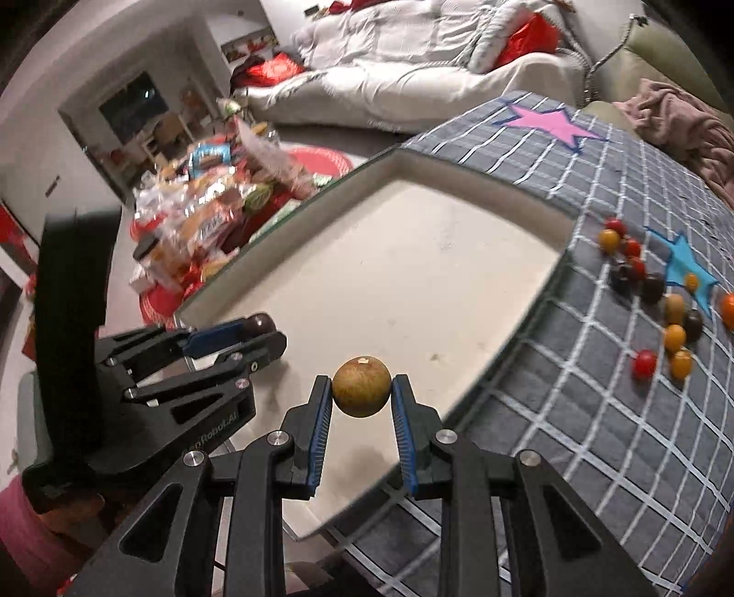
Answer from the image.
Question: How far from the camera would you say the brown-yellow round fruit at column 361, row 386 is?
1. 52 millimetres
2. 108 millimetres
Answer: 2

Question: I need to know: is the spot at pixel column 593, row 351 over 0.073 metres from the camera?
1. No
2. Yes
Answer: 2

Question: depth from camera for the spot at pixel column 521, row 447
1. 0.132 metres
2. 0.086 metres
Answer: 1

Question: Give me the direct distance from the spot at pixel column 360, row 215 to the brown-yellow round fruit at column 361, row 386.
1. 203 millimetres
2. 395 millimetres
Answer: 1

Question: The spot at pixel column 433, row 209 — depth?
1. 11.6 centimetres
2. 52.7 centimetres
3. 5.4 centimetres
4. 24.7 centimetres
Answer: 4

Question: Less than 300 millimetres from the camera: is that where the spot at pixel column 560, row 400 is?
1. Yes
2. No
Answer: 1

